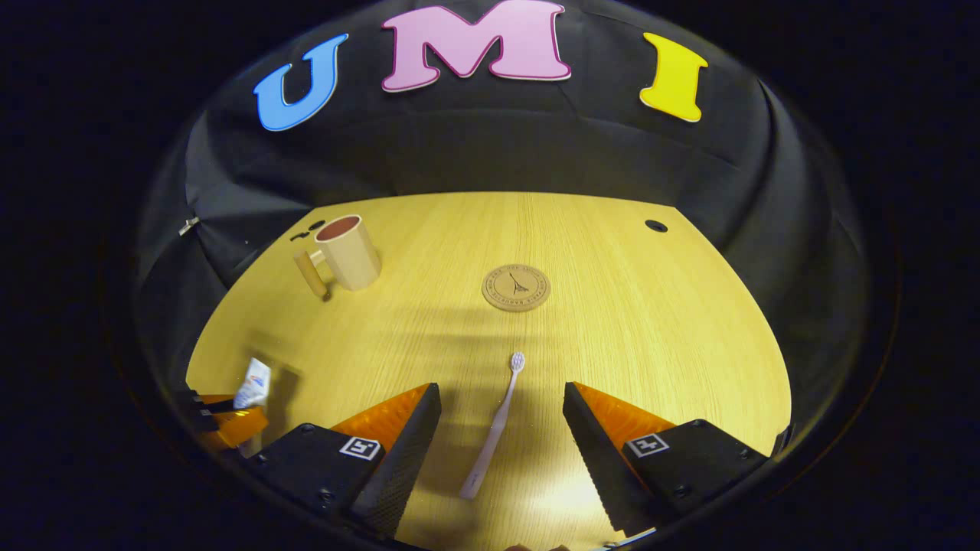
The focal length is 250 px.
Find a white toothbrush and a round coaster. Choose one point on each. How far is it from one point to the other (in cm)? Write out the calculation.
White toothbrush: pixel (494, 431), depth ≈ 19.1 cm
Round coaster: pixel (515, 284), depth ≈ 34.8 cm
Offset in the image plane ≈ 15.7 cm
Depth offset = 34.8 - 19.1 = 15.7 cm
Straight-line distance = √(offset in the image plane² + depth offset²) = √(15.7² + 15.7²) = 22.2 cm
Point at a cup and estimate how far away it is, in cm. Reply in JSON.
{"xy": [345, 247], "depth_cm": 30.2}
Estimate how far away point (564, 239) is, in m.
0.424
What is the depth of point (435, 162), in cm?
50.5
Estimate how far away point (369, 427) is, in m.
0.087
